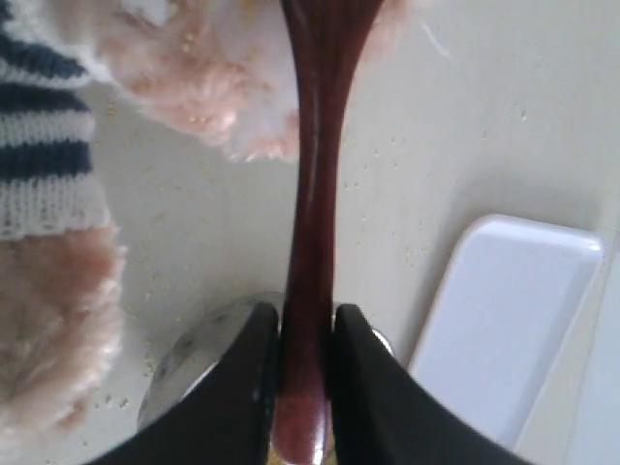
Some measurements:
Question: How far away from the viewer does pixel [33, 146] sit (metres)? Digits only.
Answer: 0.11

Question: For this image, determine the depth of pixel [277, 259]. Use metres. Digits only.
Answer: 0.27

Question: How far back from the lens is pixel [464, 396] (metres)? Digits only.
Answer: 0.42

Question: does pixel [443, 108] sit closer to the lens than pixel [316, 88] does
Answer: nope

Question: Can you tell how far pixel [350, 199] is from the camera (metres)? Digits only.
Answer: 0.28

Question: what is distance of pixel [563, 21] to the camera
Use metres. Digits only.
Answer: 0.33

